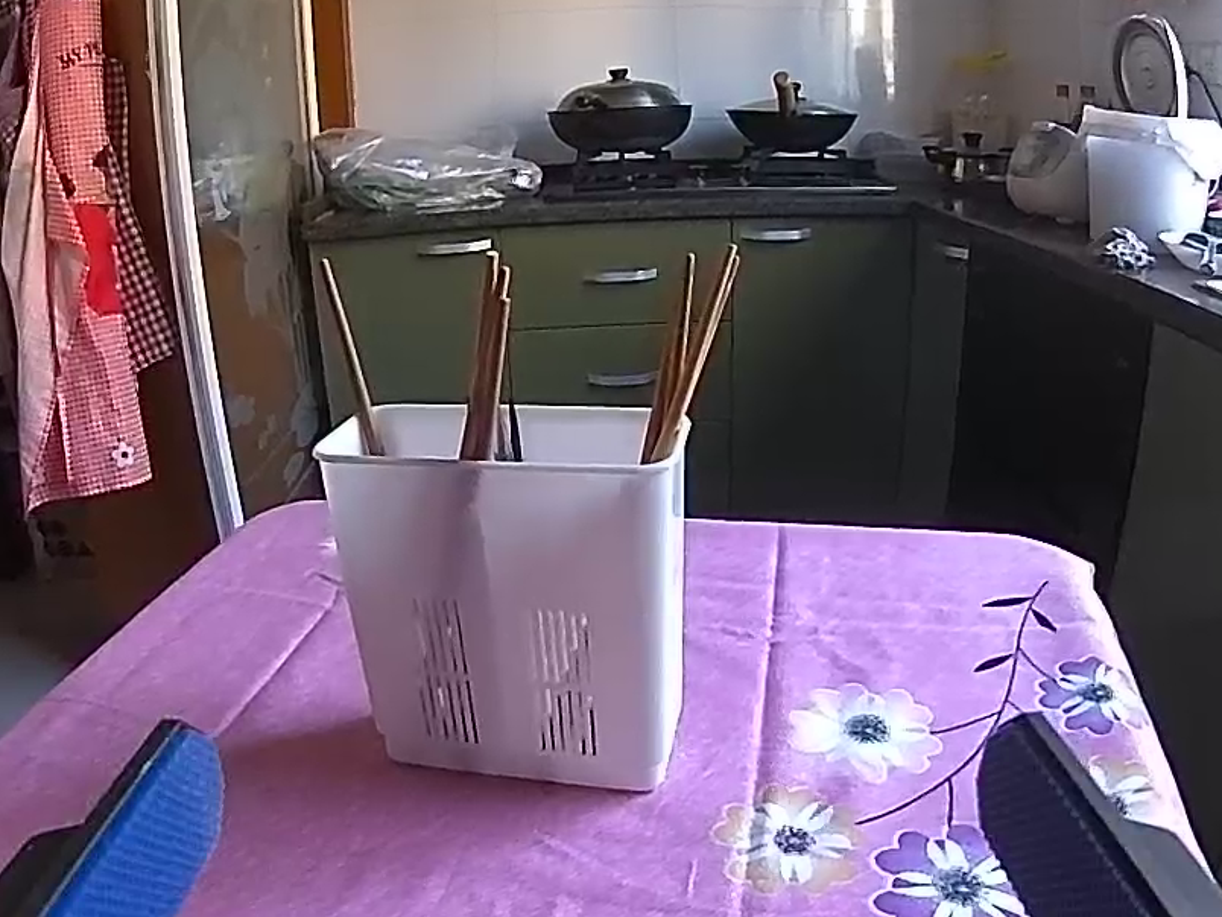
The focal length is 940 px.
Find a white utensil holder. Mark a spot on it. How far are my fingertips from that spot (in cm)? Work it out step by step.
Where the fingertips would meet: at (595, 734), depth ≈ 12.9 cm
White utensil holder: at (516, 595), depth ≈ 36.3 cm
Ahead = object depth - fingertip depth = 36.3 - 12.9 = 23.4 cm
Right of the fingertips ≈ -2.9 cm
Down from the fingertips ≈ 1.0 cm
Straight-line distance = √(ahead² + right² + down²) = √(23.4² + (-2.9)² + 1.0²) = 23.6 cm
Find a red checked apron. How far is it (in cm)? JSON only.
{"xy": [76, 396], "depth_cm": 124.7}
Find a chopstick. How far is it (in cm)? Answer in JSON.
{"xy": [692, 368], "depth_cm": 35.3}
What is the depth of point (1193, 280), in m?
1.02
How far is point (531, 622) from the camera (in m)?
0.37
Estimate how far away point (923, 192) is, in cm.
186.1
